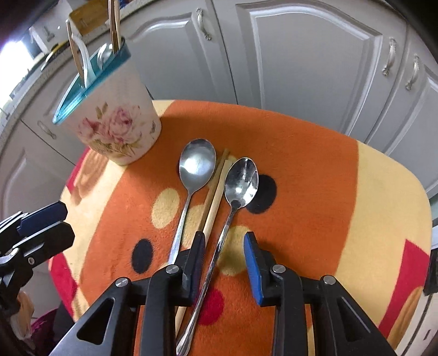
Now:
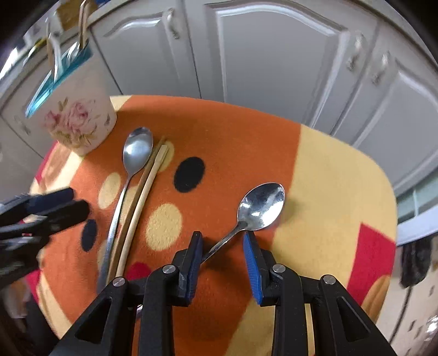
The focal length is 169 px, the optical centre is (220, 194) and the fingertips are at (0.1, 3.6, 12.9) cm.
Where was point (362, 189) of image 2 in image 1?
[406, 205]
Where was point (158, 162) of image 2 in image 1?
[224, 179]
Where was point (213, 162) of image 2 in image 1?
[282, 180]
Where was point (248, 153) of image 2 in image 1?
[313, 170]
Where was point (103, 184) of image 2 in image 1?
[156, 200]
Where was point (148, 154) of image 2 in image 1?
[211, 170]
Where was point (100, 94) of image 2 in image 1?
[143, 99]
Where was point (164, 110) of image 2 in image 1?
[213, 118]
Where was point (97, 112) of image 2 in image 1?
[141, 119]
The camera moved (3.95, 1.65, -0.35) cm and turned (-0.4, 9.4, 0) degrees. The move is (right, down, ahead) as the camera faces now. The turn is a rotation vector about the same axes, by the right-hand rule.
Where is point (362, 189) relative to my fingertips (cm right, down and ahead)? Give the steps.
Same point in image 1: (406, 205)
Lens distortion: too large to triangulate
Depth by eye: about 13.3 cm
Right of the camera: about 15.2 cm
Down from the camera: about -0.5 cm
Offset = (right, down, depth) - fingertips = (15.2, -0.5, 13.3) - (0.1, 3.6, 12.9) = (15.1, -4.1, 0.4) cm
Would closing now pinch that exact spot? no
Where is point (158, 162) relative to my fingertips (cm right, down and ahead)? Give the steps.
Same point in image 1: (224, 179)
Lens distortion: too large to triangulate
Depth by eye: about 15.7 cm
Right of the camera: about -6.1 cm
Down from the camera: about -3.1 cm
Offset = (right, down, depth) - fingertips = (-6.1, -3.1, 15.7) - (0.1, 3.6, 12.9) = (-6.2, -6.7, 2.8) cm
Would closing now pinch that exact spot? no
